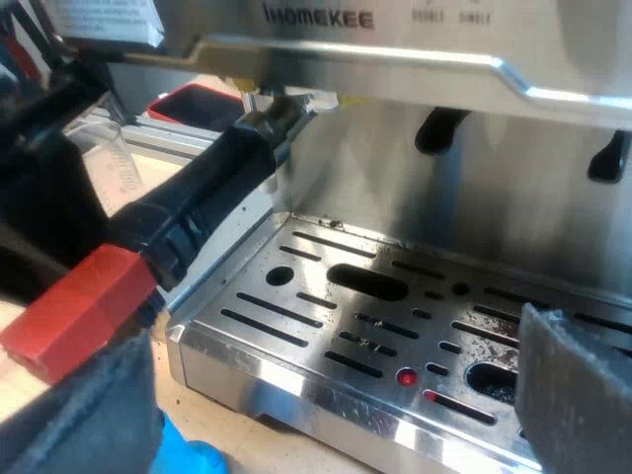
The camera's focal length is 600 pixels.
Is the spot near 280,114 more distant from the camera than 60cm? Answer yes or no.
No
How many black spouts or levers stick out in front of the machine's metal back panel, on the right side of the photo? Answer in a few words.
Two of them
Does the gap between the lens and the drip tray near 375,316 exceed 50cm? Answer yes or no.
No
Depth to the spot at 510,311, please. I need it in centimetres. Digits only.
33.5
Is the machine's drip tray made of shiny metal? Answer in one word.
Yes
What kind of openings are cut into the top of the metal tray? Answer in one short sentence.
It has long narrow slots along with some round and oval holes.
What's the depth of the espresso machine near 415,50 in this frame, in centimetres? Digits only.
17.6
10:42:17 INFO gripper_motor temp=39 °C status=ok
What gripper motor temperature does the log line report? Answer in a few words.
39 °C
